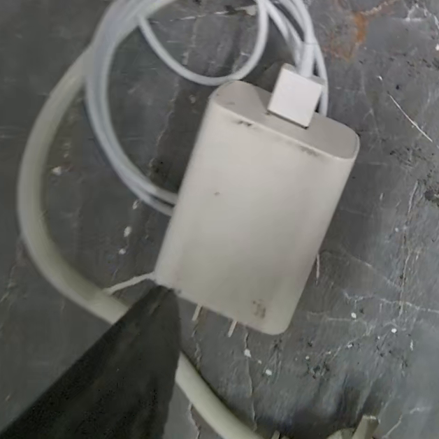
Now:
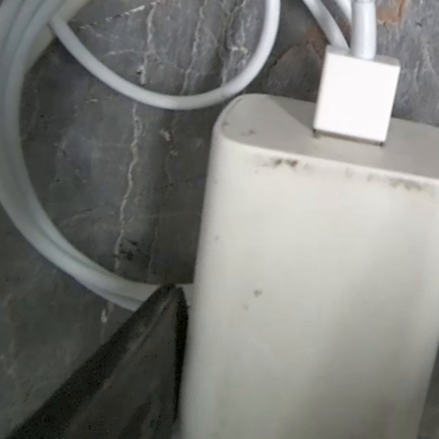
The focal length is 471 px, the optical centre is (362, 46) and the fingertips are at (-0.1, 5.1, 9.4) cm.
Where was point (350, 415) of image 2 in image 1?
[255, 280]
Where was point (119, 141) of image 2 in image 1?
[164, 97]
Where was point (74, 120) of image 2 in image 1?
[140, 78]
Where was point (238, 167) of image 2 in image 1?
[218, 120]
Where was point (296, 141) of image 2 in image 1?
[255, 113]
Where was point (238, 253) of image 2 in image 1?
[209, 168]
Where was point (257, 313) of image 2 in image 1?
[213, 206]
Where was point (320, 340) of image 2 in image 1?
[246, 231]
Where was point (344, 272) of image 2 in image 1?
[265, 195]
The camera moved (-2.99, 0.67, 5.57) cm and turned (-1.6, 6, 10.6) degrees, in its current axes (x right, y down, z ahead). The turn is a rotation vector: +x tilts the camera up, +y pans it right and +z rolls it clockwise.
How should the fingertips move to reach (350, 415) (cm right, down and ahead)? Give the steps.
In image 1: (255, 280)
Lens distortion: small
Without the rotation = (255, 280) rotated by (1.6, -6, -10.6) degrees = (249, 290)
Parallax in y = 290 - 415 = -125 px
Pixels from centre = 290 - 46 = 244 px
Depth = (focal length · move down - pixels from centre · move ahead) / parallax = (471 · 0.67 - 244 · 5.57) / (-125) = (315.57 - 1359.08) / (-125) = -1043.51 / (-125) = 8.3 cm
Right of the camera ≈ -0.2 cm
Down from the camera ≈ 6.1 cm
Offset = (right, down, depth) - fingertips = (-0.2, 6.1, 8.3) - (-0.1, 5.1, 9.4) = (-0.1, 1.0, -1.1) cm
Between the fingers? yes
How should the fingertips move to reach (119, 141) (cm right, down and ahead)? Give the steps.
In image 1: (164, 97)
Lens distortion: small
Without the rotation = (164, 97) rotated by (1.6, -6, -10.6) degrees = (117, 128)
Parallax in y = 128 - 141 = -13 px
Pixels from centre = 128 - 46 = 82 px
Depth = (focal length · move down - pixels from centre · move ahead) / parallax = (471 · 0.67 - 82 · 5.57) / (-13) = (315.57 - 456.74) / (-13) = -141.17 / (-13) = 10.9 cm
Right of the camera ≈ -5.7 cm
Down from the camera ≈ 2.0 cm
Offset = (right, down, depth) - fingertips = (-5.7, 2.0, 10.9) - (-0.1, 5.1, 9.4) = (-5.6, -3.1, 1.5) cm
Between the fingers? no
